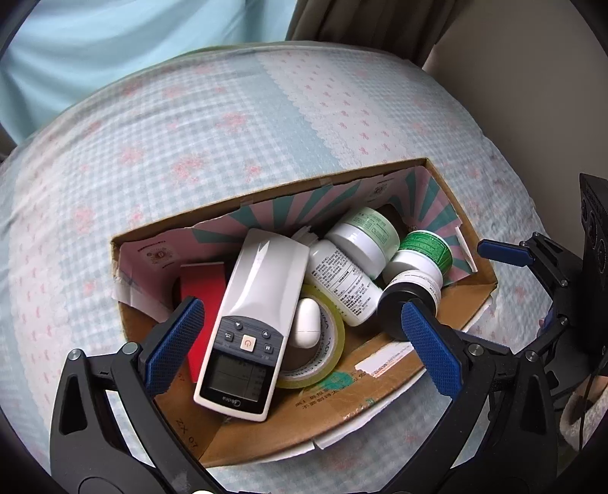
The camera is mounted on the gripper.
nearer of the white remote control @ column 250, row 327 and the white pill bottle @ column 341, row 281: The white remote control
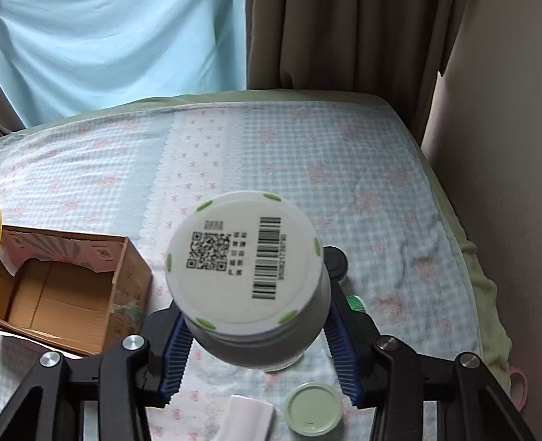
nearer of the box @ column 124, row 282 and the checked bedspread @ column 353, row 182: The box
